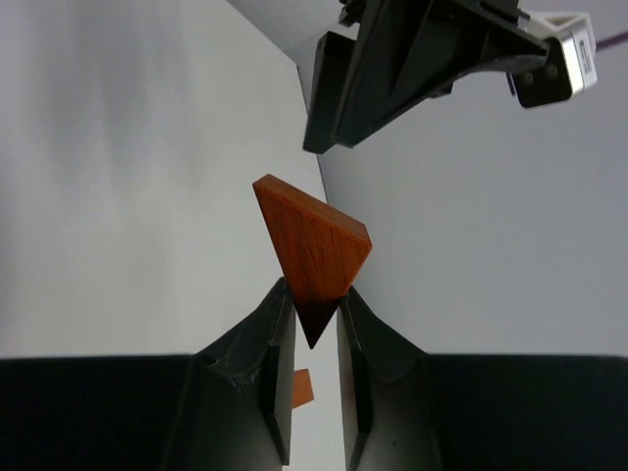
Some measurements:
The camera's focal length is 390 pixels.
Pixel (71, 29) is how far from pixel (603, 85) in centimeters? Answer: 71.1cm
Can you estimate how far pixel (444, 375) is from pixel (601, 102) in centimeters? Answer: 73.6cm
In this picture, how far from the camera is pixel (394, 272) in centimeters? Answer: 71.8cm
